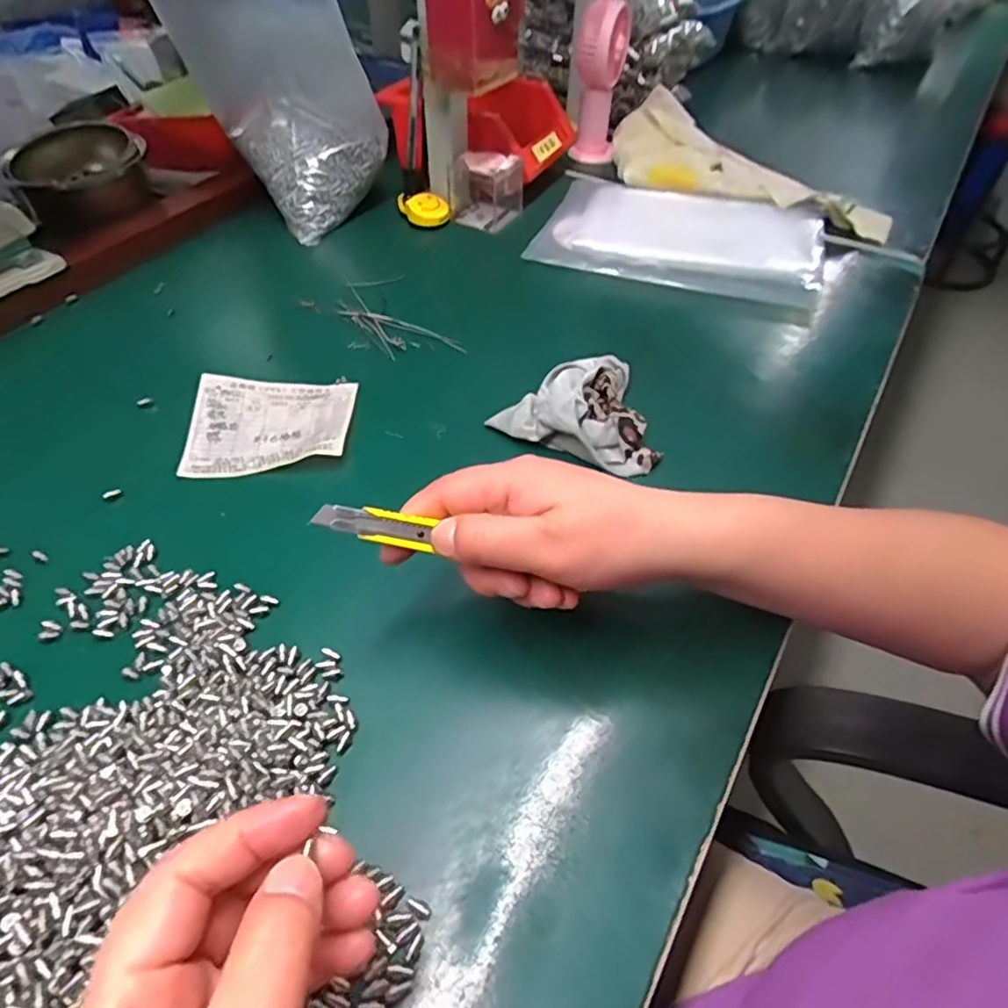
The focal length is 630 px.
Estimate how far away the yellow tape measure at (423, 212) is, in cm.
64.1
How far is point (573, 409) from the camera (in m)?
0.421
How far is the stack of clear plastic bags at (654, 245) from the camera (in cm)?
60.2
